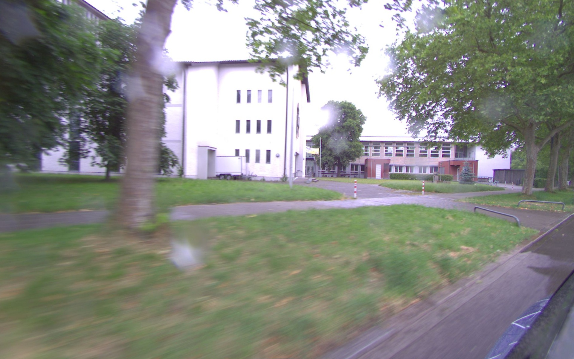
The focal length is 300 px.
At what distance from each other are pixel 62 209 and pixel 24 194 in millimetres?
2482

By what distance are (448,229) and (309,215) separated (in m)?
3.37

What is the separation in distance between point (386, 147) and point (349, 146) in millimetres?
24434

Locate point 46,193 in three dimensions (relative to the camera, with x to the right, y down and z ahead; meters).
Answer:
(-7.54, 0.53, 9.46)

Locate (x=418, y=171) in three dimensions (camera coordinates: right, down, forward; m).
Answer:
(28.99, -0.94, 63.82)

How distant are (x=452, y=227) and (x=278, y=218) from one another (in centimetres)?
437

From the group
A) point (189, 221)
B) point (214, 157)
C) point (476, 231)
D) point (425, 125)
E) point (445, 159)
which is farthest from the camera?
point (445, 159)

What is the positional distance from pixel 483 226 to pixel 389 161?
2063 inches

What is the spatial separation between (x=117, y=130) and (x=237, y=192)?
10.3 meters

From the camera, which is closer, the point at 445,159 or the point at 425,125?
the point at 425,125

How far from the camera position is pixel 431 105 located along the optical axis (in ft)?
72.4

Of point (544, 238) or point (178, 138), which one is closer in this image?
point (544, 238)

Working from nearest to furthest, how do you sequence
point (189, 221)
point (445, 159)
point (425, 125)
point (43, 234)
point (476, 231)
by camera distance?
point (43, 234) → point (189, 221) → point (476, 231) → point (425, 125) → point (445, 159)

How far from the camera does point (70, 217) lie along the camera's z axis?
652 cm

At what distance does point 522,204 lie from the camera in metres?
14.5

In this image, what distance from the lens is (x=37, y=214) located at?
21.4 ft

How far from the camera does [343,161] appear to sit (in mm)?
55436

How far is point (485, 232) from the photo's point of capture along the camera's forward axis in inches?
279

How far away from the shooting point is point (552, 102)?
14.8 m

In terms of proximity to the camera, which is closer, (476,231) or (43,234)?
(43,234)

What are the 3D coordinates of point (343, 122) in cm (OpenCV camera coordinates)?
(1149, -985, 5645)

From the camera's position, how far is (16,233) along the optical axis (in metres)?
4.51

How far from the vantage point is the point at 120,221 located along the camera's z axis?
4397 millimetres
